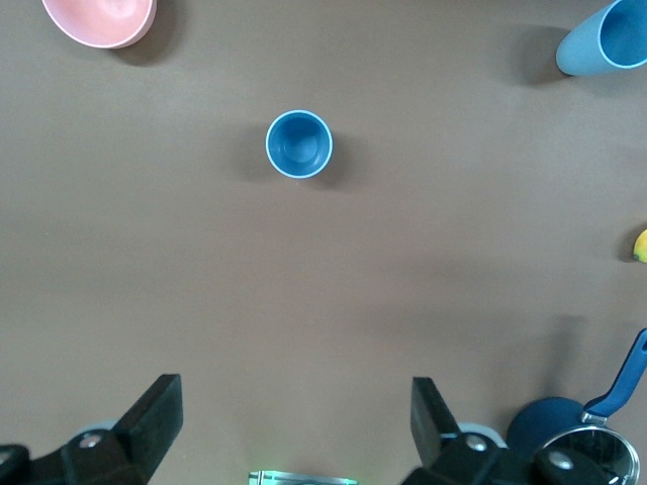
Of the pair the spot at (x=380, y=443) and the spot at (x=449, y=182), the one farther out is the spot at (x=380, y=443).
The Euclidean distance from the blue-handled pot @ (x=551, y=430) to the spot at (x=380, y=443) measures 275 mm.
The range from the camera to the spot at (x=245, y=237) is 595 mm.
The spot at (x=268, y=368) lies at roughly 649 mm from the camera.
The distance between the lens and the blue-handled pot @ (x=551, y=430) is 605 mm.
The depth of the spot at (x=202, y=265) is 605 mm.
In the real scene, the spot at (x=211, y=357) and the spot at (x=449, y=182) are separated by 467 mm, point to point.
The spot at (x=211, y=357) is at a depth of 643 mm.
